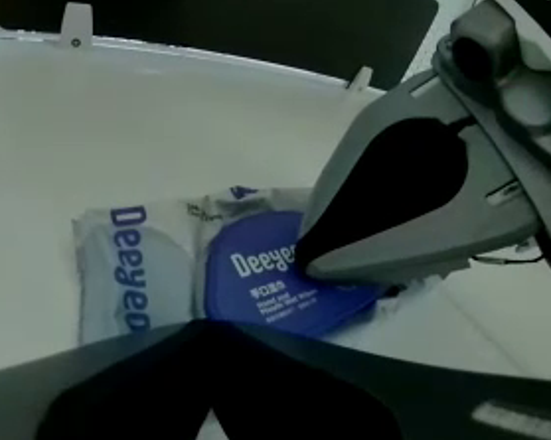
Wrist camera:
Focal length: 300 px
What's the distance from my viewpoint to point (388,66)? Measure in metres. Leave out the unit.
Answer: 0.586
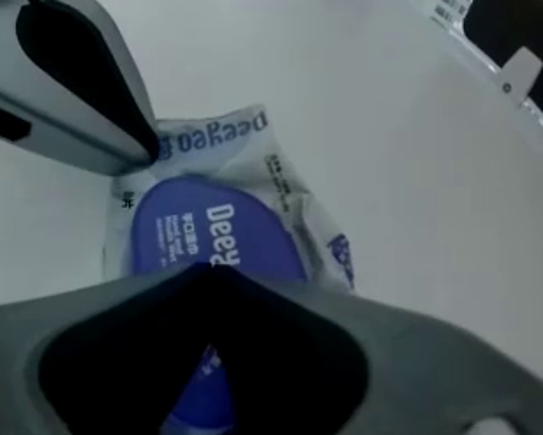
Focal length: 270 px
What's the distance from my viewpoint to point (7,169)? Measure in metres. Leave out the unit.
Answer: 0.117
